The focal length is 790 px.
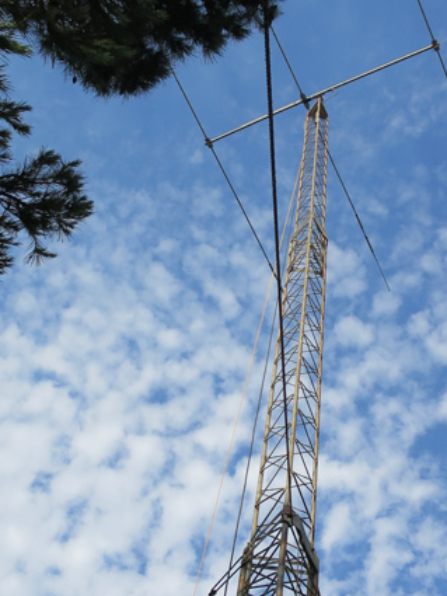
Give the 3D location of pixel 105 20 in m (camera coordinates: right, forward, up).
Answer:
(-0.72, 4.88, 1.70)

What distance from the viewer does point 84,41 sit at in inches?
188

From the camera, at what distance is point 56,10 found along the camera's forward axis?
16.0ft

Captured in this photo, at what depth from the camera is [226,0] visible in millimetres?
6394

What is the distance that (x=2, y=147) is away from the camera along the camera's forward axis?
523cm

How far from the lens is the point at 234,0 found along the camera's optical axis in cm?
641

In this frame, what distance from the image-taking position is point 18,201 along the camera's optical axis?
5391 millimetres

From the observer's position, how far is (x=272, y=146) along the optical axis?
207 inches

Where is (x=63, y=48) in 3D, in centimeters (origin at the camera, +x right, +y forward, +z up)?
(-97, 482, 151)

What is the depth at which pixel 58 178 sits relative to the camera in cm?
542

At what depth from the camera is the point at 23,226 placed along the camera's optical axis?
5.44m

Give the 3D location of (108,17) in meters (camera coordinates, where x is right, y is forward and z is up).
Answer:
(-0.70, 4.88, 1.72)
